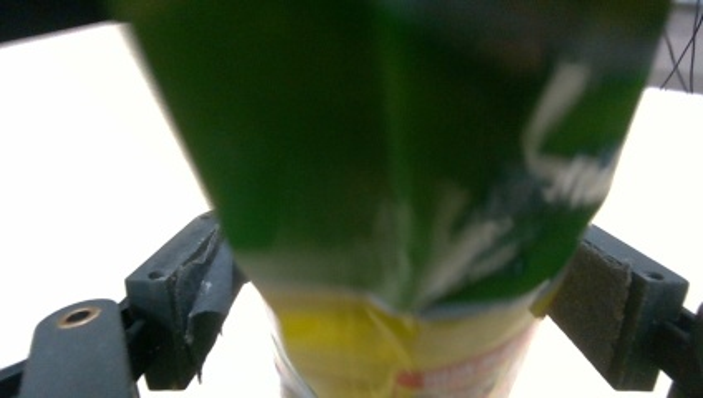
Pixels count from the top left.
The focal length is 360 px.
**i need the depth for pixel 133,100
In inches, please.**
approximately 11.3 inches

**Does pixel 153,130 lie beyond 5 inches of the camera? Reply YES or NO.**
YES

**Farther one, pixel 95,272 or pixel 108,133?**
pixel 108,133

